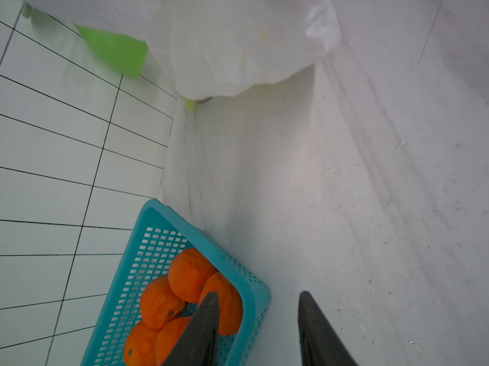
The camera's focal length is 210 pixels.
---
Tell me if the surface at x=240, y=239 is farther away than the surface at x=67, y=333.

no

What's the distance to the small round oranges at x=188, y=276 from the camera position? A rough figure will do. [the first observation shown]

about 12 inches

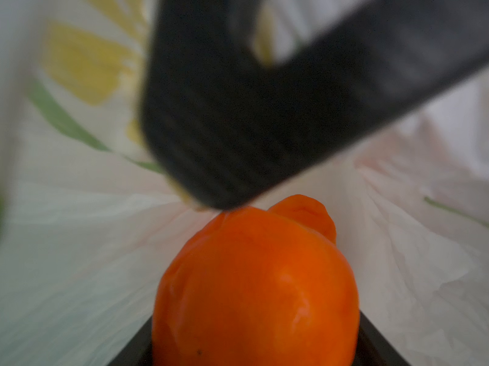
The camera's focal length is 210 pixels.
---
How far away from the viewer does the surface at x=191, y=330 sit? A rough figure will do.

about 2 inches

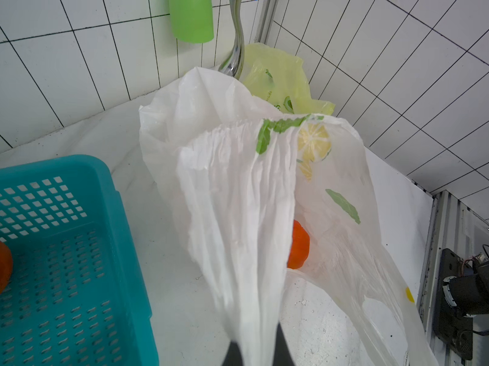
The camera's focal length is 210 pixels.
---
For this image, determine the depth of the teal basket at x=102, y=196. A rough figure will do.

about 9 inches

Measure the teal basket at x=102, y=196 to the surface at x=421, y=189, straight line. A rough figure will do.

about 28 inches

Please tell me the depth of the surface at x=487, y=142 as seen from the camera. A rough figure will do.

about 18 inches

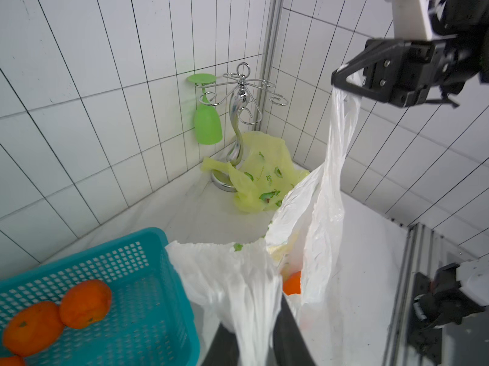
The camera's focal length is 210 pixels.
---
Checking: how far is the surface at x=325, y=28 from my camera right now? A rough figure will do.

about 23 inches

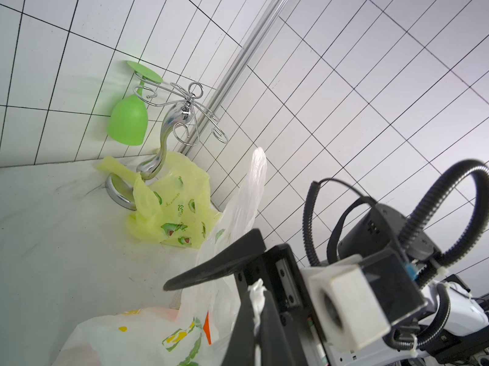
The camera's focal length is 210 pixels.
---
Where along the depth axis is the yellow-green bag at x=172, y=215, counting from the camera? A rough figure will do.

about 21 inches

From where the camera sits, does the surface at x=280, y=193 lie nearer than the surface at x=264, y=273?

no

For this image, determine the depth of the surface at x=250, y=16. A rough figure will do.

about 24 inches

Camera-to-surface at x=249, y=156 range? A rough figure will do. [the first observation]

about 14 inches

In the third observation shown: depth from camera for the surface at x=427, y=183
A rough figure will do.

about 23 inches

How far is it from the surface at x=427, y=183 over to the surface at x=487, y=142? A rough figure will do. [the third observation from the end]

about 6 inches

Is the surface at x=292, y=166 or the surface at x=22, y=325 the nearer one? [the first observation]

the surface at x=292, y=166

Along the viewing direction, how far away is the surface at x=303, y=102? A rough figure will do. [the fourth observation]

about 29 inches

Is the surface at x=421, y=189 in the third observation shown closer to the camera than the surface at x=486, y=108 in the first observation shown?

no

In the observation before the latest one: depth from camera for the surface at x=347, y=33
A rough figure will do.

about 22 inches

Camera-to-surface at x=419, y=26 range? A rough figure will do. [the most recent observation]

about 19 inches

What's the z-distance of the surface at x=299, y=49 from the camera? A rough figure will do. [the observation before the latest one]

about 26 inches

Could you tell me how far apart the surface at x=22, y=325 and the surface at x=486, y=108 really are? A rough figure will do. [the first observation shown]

about 27 inches

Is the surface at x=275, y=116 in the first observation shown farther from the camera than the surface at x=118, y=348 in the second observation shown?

yes

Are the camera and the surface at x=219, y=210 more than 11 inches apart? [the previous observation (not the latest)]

yes

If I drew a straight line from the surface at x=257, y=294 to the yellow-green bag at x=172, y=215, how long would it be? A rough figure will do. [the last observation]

about 19 inches

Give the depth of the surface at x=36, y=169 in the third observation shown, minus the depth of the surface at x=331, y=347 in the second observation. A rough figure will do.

7 inches

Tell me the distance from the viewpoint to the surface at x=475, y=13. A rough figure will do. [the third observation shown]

about 14 inches

